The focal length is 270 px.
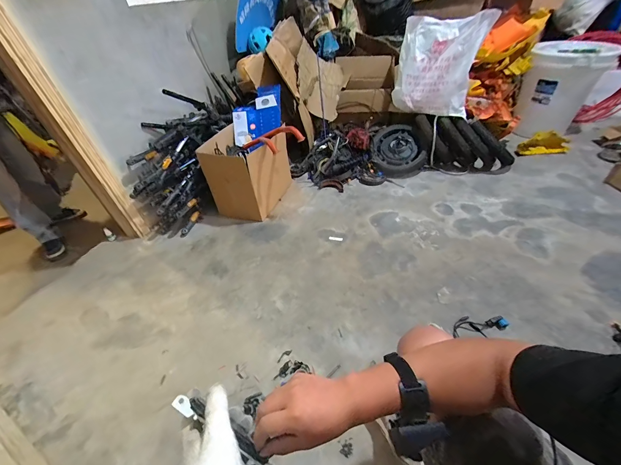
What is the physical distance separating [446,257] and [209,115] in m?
1.49

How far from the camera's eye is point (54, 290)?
1224 mm

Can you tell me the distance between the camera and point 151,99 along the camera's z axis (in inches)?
54.79

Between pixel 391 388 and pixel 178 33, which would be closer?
pixel 391 388

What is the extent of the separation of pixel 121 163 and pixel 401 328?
1.44 metres

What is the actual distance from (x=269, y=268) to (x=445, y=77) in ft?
4.81

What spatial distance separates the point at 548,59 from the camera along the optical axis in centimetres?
157.7

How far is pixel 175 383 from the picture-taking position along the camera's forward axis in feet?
2.99

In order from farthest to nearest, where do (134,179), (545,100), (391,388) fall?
(545,100) > (134,179) > (391,388)

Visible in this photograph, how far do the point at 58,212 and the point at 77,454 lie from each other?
1658mm

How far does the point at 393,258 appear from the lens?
1250 millimetres

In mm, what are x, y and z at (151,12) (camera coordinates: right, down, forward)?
(-761, -1054, 1303)

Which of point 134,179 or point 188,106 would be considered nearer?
point 134,179

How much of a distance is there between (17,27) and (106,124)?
1.235 ft

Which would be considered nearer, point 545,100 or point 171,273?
point 171,273

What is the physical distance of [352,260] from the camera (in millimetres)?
1249

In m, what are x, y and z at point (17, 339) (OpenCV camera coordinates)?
(-1.156, 0.423, 1.076)

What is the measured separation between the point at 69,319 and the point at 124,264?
0.981ft

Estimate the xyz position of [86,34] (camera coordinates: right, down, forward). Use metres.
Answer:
(-0.905, -0.802, 1.101)

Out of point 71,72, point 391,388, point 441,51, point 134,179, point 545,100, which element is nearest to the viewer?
point 391,388

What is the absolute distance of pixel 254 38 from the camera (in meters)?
1.80

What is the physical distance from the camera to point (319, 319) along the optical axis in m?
1.05

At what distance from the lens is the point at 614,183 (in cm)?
144.7
